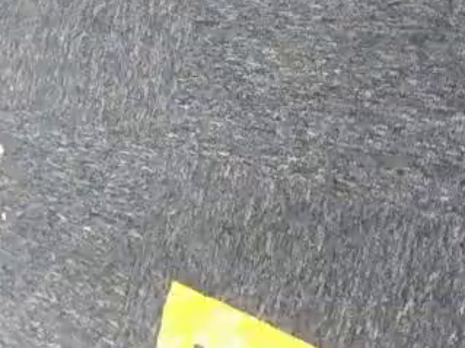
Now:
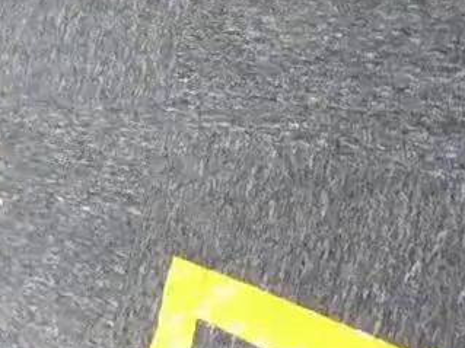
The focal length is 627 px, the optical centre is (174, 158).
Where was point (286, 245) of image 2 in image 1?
[283, 276]
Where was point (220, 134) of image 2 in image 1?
[220, 163]
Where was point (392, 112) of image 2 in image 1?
[388, 152]
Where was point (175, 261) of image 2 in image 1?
[174, 286]
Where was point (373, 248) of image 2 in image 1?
[367, 285]
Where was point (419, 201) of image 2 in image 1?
[412, 241]
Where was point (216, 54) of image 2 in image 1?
[217, 83]
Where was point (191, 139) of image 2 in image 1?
[191, 166]
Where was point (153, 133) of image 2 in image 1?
[154, 157]
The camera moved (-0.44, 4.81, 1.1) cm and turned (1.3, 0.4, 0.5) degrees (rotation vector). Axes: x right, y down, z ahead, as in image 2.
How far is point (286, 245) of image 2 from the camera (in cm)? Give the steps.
In image 1: (283, 276)
Lens distortion: small
With the camera's turn undone = (283, 276) rotated by (-1.3, -0.4, -0.5) degrees = (280, 290)
Disparity in y = 290 - 245 = 45 px
Pixels from centre = 290 - 158 = 132 px
Depth = (focal length * move down - pixels from centre * move ahead) / disparity = (627 * 4.81 - 132 * 1.1) / 45 = (3015.87 - 145.2) / 45 = 2870.67 / 45 = 63.8 cm
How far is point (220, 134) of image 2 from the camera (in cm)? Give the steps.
In image 1: (220, 163)
Lens distortion: small
With the camera's turn undone = (220, 163) rotated by (-1.3, -0.4, -0.5) degrees = (216, 177)
Disparity in y = 177 - 134 = 43 px
Pixels from centre = 177 - 158 = 19 px
Depth = (focal length * move down - pixels from centre * move ahead) / disparity = (627 * 4.81 - 19 * 1.1) / 43 = (3015.87 - 20.9) / 43 = 2994.97 / 43 = 69.7 cm
